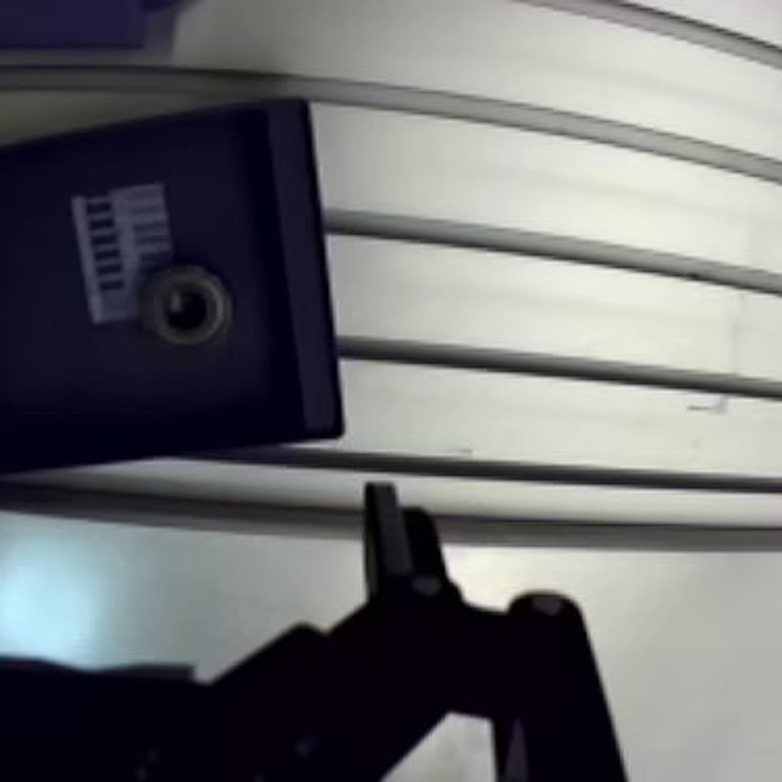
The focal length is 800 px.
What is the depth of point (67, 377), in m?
0.312
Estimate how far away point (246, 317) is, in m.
0.305
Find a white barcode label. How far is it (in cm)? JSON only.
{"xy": [123, 215], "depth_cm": 28.8}
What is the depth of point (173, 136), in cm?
27.7
